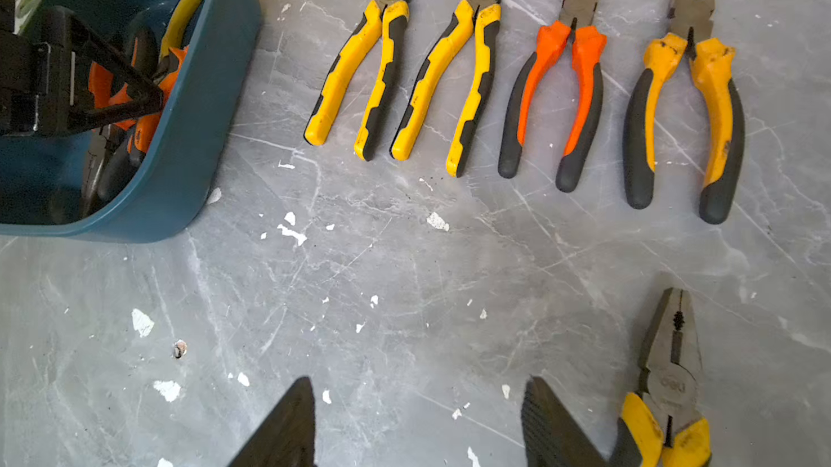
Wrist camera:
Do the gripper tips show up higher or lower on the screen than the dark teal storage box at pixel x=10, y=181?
In the image, the gripper tips appear lower than the dark teal storage box at pixel x=10, y=181.

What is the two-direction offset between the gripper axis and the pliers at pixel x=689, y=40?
The in-plane displacement from the gripper axis to the pliers at pixel x=689, y=40 amounts to 17.5 cm to the right and 5.5 cm up.

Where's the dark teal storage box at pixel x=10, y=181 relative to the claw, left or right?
Left for the dark teal storage box at pixel x=10, y=181.

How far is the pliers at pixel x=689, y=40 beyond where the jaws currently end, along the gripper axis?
I'd say 19.2 cm.

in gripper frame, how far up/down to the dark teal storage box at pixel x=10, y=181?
In the gripper frame, the vertical correction needed to align with the dark teal storage box at pixel x=10, y=181 is 3.3 cm down.

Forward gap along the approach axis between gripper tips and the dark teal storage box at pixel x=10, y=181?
17.8 cm from the fingertips.

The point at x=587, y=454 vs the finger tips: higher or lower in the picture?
The point at x=587, y=454 is lower in the picture.

